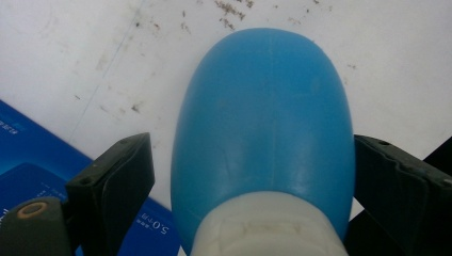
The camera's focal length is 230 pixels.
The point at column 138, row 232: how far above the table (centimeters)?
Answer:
4.7
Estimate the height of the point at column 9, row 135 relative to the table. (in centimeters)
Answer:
3.3
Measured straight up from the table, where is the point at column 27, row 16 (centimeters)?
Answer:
0.0
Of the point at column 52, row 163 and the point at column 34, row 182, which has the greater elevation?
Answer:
point at column 34, row 182
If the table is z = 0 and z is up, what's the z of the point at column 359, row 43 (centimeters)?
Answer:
0.0
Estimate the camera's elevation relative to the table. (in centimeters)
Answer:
21.6
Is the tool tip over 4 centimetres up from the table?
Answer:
yes
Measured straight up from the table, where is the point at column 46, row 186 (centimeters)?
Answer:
5.8
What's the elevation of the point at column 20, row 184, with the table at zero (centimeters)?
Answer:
6.8
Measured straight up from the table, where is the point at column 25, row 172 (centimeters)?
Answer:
5.7
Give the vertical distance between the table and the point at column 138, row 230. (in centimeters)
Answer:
4.5
